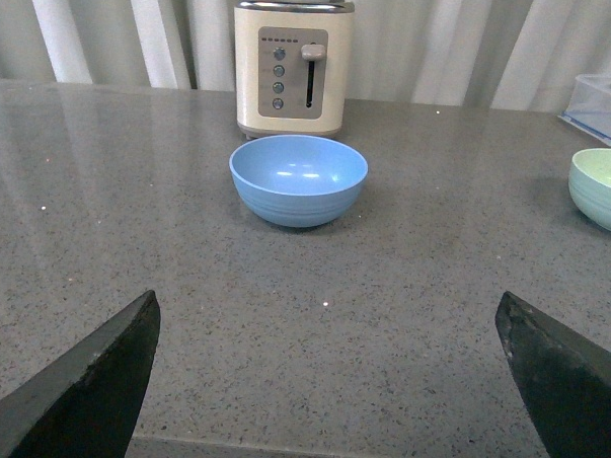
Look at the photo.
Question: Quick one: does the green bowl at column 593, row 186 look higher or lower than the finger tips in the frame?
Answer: higher

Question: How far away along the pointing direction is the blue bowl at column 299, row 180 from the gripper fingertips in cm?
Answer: 34.4

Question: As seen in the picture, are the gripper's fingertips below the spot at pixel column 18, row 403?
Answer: no

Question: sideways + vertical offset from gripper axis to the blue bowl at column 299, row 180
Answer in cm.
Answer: 0.6 to the right; 12.2 down

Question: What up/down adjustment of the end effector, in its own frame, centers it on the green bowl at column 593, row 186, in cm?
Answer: 9.7 down

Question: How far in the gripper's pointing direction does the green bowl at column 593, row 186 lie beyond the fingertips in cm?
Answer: 27.5

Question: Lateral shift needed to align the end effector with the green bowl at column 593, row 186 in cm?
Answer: 28.9 to the right

